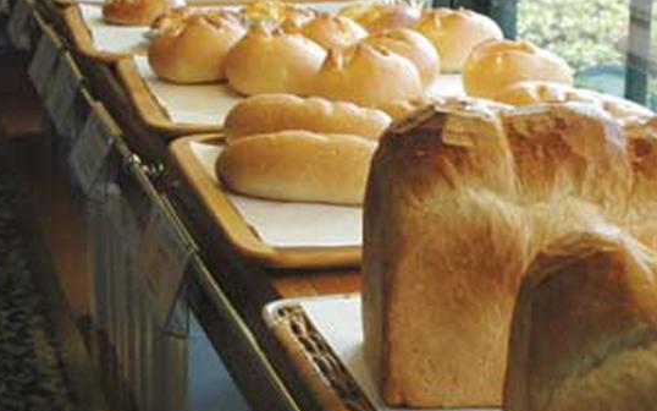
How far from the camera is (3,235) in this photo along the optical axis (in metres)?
3.58

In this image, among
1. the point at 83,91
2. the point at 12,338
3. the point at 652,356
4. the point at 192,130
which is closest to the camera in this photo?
the point at 652,356

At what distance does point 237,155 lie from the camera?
1.39 metres

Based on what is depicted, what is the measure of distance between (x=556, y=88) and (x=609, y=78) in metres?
0.65

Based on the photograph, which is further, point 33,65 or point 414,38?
point 33,65

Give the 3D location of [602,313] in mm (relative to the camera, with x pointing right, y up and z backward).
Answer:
(121, -48, -707)

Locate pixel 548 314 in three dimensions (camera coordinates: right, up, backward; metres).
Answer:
(0.10, -0.05, -0.72)

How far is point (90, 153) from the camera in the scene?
5.90ft

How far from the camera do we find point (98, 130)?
1780 millimetres

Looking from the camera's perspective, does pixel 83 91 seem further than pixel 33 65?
No

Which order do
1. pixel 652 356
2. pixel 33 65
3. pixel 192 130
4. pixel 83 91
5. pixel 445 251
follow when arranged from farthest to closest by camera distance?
pixel 33 65
pixel 83 91
pixel 192 130
pixel 445 251
pixel 652 356

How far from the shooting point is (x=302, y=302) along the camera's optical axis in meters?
1.13

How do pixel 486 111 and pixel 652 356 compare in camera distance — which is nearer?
pixel 652 356

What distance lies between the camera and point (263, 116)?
58.2 inches

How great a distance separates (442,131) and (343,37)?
936 millimetres

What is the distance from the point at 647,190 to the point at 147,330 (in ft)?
3.49

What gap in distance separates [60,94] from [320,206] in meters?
0.79

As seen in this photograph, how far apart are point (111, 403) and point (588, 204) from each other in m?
1.22

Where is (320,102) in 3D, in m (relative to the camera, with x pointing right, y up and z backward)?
(-0.01, 0.09, -1.47)

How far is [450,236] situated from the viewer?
947 millimetres

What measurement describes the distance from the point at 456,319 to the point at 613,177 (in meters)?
0.13

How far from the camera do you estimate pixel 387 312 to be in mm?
961

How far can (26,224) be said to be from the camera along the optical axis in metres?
3.13
